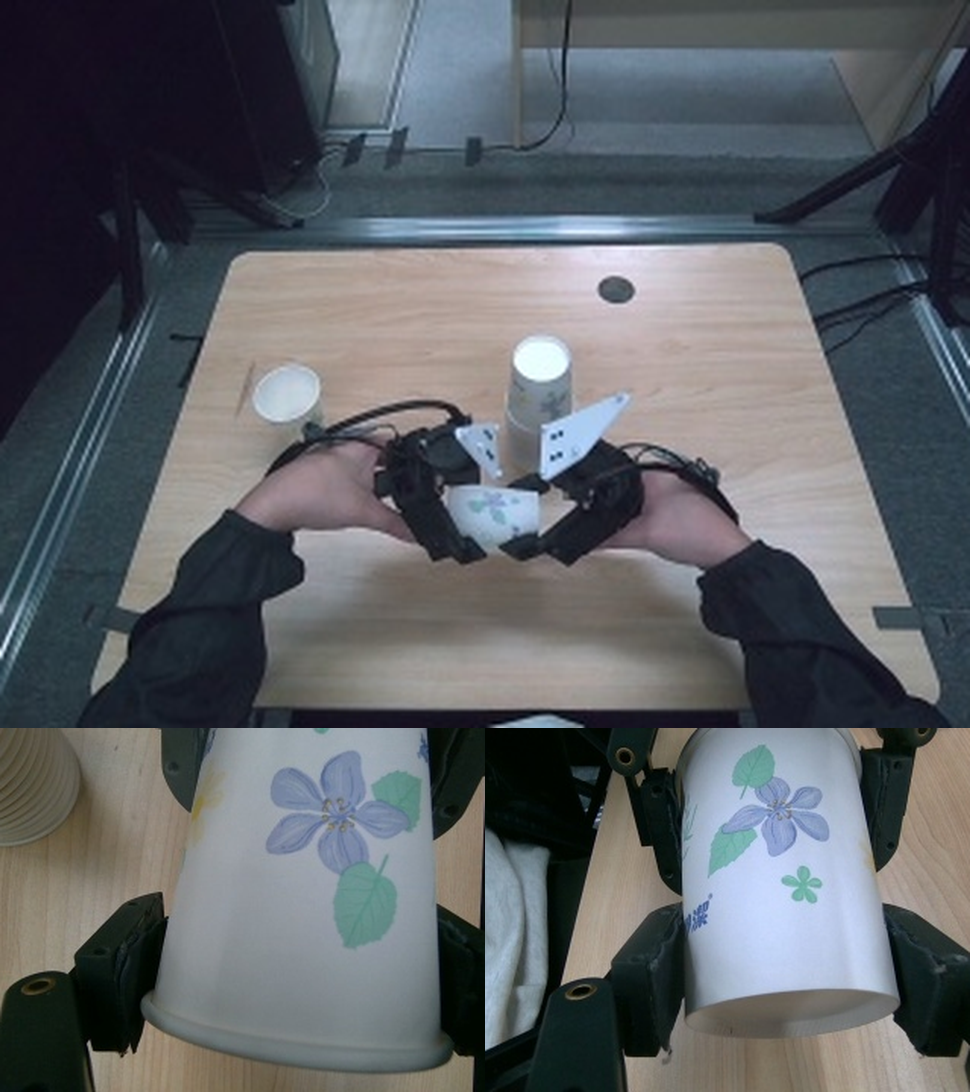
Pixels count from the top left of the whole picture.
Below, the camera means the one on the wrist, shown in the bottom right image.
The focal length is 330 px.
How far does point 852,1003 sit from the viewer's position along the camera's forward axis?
6.9 cm

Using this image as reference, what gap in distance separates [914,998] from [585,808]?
371 millimetres

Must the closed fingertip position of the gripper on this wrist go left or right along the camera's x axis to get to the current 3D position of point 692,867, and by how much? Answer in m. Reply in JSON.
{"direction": "left", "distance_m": 0.026}

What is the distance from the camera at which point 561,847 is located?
33.1cm

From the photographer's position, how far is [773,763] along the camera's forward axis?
7.7cm

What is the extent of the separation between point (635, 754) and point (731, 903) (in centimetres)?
5.5

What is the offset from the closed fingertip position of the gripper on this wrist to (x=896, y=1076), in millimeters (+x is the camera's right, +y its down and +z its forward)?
(62, 72, 38)

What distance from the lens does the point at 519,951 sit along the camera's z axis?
0.238 meters

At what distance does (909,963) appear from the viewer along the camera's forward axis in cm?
7.1

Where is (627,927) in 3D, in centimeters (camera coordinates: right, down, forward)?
(-6.7, 1.2, 23.0)

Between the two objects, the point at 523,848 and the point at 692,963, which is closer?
the point at 692,963

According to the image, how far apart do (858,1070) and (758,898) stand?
13.1cm

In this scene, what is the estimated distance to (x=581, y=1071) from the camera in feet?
0.166

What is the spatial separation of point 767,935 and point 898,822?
0.078m

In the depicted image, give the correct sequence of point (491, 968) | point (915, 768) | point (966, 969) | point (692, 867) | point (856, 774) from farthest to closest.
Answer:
1. point (915, 768)
2. point (491, 968)
3. point (856, 774)
4. point (692, 867)
5. point (966, 969)

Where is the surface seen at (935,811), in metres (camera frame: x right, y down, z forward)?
(0.147, -0.069, 0.221)

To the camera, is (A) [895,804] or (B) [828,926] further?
(A) [895,804]

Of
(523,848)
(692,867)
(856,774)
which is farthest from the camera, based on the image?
(523,848)

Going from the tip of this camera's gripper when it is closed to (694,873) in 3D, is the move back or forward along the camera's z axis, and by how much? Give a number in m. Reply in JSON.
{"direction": "back", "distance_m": 0.031}

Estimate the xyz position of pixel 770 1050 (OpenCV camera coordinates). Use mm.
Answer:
(23, 72, 168)

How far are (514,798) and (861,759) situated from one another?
31.0 cm

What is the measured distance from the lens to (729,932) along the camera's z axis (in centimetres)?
6.9

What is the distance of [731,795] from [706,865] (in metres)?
0.018

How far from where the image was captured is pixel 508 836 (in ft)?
1.024

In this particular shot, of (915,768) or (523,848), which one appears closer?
(915,768)

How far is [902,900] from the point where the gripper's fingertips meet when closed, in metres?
0.122

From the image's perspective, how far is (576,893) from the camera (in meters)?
0.307
